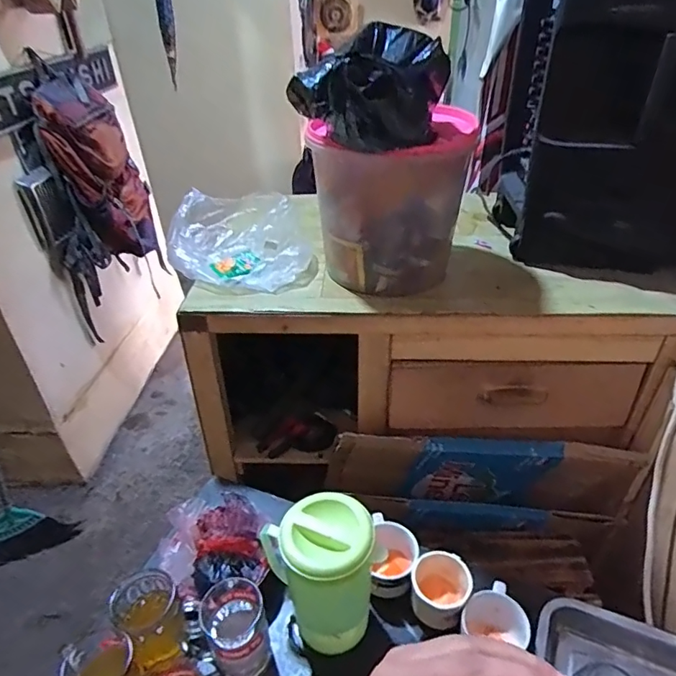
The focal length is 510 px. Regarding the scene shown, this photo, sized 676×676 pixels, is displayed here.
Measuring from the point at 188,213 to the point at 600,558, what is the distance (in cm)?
102.3

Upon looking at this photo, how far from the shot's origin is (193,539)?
757mm

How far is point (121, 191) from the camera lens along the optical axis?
186.2cm

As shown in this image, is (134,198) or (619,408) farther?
(134,198)

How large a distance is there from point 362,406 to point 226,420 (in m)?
0.26

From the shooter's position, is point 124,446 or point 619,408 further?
point 124,446

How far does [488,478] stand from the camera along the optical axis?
0.95 meters

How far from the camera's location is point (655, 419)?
85.7cm

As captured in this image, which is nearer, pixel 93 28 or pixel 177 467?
pixel 177 467

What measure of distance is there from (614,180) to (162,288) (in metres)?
1.96

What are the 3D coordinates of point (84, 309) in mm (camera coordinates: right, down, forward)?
(-961, -108, 1927)

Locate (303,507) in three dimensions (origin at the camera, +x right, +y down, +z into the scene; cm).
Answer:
(-4.2, 20.4, 61.4)

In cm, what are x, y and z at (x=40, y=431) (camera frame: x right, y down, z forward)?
(-107.4, 33.9, 183.7)

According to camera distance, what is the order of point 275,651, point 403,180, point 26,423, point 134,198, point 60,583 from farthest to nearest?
point 134,198, point 26,423, point 60,583, point 403,180, point 275,651

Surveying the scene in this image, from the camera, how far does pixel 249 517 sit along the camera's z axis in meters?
0.77

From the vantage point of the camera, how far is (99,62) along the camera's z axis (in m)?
2.23

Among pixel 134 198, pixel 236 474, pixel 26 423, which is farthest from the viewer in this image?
pixel 134 198

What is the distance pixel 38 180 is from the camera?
173.1 centimetres

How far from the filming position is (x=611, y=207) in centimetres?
80.8

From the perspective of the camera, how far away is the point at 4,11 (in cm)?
191.2

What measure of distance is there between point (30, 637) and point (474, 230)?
5.654ft

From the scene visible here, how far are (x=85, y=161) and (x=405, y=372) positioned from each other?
159.0cm

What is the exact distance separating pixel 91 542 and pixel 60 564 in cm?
11.1
